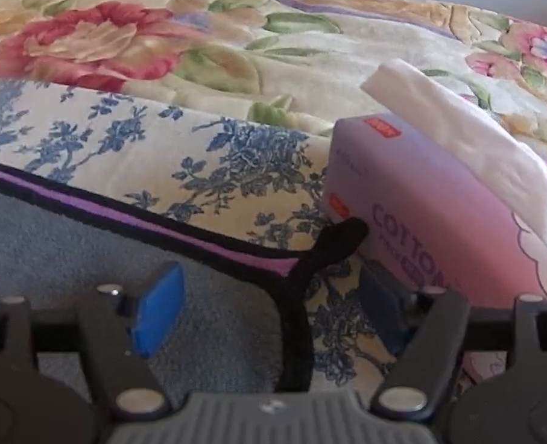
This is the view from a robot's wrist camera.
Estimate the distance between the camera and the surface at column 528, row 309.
Roughly 8cm
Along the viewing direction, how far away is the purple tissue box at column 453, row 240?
Roughly 15cm
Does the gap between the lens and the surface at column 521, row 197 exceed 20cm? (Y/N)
N
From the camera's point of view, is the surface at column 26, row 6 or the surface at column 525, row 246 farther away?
The surface at column 26, row 6
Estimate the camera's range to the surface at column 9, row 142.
Roughly 26cm
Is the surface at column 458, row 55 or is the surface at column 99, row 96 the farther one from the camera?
The surface at column 458, row 55
